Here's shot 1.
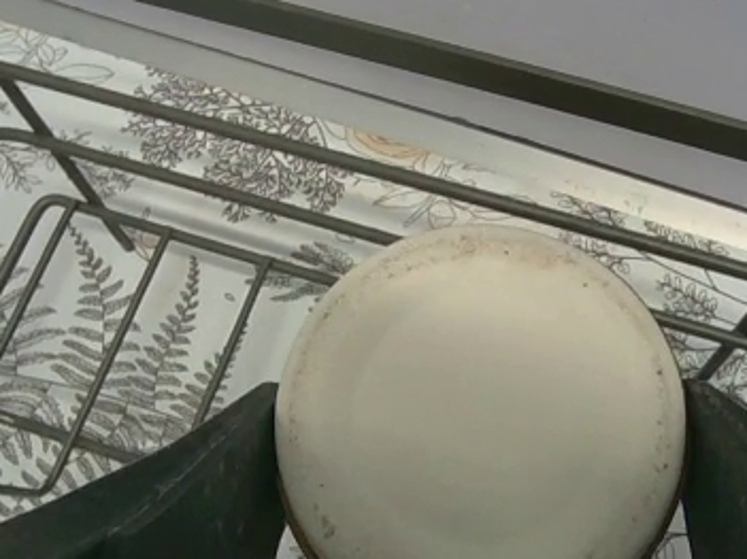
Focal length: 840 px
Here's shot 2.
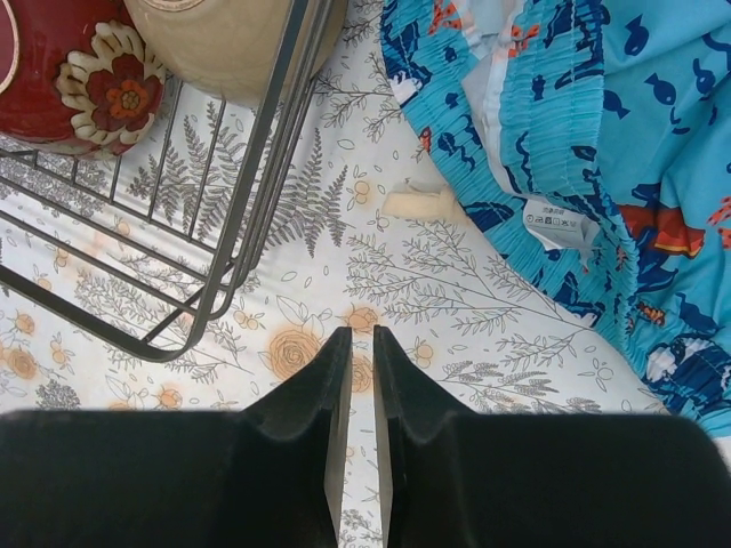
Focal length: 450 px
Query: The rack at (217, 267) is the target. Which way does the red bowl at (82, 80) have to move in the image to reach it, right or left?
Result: right
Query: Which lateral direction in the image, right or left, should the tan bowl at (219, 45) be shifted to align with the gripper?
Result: right
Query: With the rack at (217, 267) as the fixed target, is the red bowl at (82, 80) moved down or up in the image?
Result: down
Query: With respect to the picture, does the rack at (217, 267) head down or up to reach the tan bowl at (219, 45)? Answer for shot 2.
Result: up
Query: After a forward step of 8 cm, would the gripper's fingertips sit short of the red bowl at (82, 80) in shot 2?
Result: yes
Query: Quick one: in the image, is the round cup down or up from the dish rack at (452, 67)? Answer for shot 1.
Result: down
